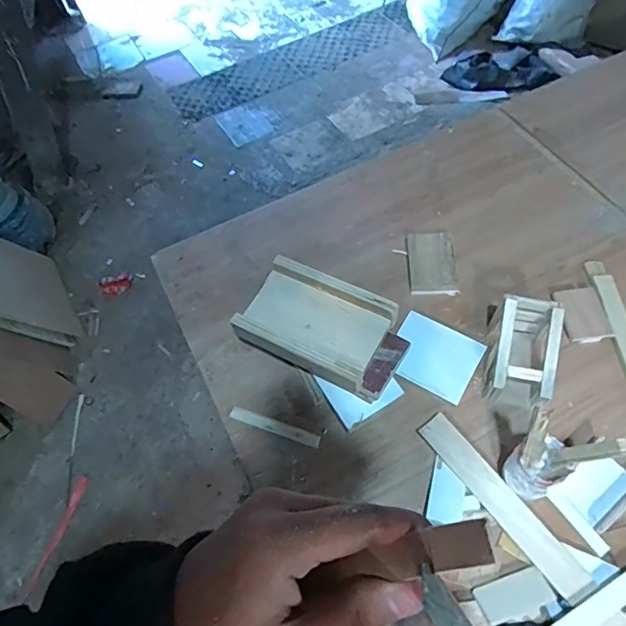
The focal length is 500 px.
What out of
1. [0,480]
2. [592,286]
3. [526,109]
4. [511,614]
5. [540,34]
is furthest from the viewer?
[540,34]

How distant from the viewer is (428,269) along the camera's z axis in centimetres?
84.1

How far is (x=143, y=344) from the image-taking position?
5.513 feet

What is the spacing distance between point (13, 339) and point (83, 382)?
0.238 m

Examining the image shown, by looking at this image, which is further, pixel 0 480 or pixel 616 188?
pixel 0 480

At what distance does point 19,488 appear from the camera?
1456 millimetres

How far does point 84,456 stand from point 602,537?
138.0 cm

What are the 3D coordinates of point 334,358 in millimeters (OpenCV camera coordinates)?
(29, 60, 662)

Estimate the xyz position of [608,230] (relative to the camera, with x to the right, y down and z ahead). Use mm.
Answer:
(523, -146, 883)

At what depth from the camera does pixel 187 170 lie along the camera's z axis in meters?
2.083

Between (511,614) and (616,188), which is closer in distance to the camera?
(511,614)

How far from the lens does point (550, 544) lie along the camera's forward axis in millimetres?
617

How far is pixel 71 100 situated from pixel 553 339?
244.7cm

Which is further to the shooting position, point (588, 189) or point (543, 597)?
point (588, 189)

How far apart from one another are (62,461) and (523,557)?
1.341m

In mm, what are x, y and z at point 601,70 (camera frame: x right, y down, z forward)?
(673, -566, 1163)

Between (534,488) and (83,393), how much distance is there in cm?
138.1

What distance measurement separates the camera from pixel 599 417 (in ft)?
2.367

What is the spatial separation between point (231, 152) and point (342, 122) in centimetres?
50.7

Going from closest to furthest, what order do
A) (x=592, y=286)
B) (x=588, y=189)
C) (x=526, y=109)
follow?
(x=592, y=286) < (x=588, y=189) < (x=526, y=109)

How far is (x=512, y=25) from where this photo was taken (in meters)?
2.352

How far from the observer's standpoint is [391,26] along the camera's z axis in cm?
257.3

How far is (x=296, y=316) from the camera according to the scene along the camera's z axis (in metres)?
0.714
